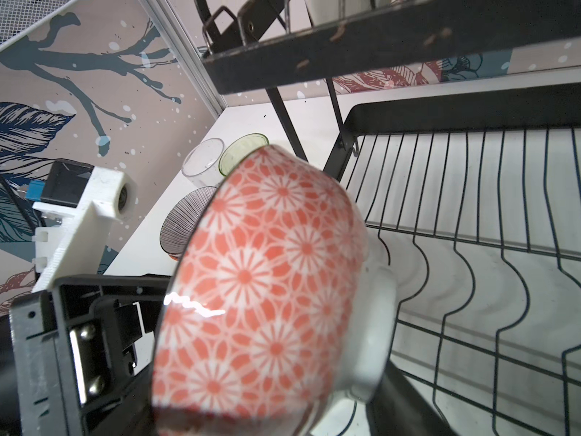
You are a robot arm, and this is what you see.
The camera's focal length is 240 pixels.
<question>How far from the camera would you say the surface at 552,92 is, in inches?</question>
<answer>Around 10.3 inches.</answer>
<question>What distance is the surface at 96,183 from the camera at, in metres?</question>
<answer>Around 0.155 metres.</answer>
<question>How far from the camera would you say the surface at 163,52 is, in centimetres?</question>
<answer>Around 57.1 centimetres.</answer>
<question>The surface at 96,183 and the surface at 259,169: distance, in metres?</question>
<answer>Around 0.144 metres.</answer>
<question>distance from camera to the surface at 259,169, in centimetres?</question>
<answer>Around 7.7 centimetres.</answer>
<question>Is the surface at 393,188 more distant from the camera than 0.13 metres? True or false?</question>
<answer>True.</answer>
